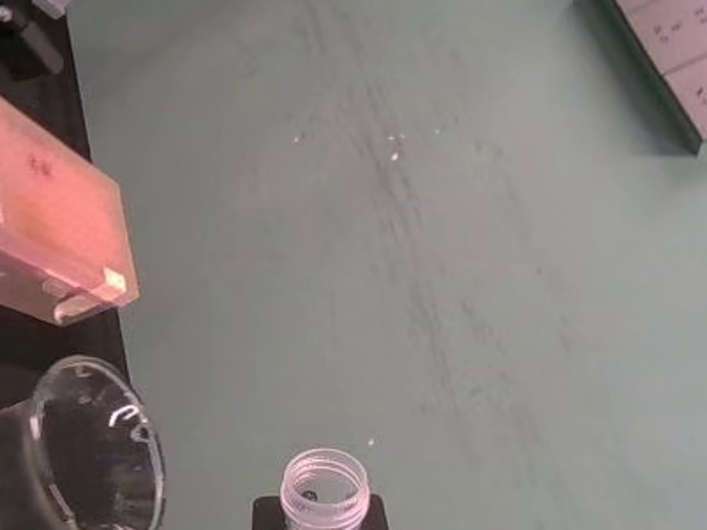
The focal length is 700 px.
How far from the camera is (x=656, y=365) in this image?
69.1 centimetres

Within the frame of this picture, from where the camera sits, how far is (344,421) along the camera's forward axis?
29.85 inches

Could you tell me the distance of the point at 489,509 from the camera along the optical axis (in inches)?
27.27

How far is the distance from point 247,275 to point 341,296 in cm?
12.4

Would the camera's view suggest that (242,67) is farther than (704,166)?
Yes

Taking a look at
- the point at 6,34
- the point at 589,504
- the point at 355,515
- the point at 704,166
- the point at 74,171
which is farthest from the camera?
the point at 704,166

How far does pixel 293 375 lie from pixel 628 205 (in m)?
0.401

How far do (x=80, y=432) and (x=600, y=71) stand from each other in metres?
0.770

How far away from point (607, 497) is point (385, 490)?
21.2 cm

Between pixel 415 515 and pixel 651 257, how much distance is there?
35.1 cm

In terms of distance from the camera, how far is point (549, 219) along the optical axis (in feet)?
2.499

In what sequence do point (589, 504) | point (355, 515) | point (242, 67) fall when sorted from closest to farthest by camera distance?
point (355, 515)
point (589, 504)
point (242, 67)

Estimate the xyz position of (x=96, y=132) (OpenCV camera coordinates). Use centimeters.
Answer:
(-37.4, -19.2, 97.9)

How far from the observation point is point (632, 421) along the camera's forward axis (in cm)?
68.2

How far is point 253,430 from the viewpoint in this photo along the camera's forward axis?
0.785 meters

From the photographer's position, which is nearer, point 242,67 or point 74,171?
point 74,171

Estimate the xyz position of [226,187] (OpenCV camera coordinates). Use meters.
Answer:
(-0.164, -0.100, 0.885)

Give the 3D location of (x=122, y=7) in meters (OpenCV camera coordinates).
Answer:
(-0.353, -0.394, 1.035)

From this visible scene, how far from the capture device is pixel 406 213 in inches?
31.80

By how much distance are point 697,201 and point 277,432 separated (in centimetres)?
49.9

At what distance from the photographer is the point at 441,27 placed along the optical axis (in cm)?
86.6

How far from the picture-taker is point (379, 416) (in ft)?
2.460

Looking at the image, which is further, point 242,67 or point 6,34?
point 242,67
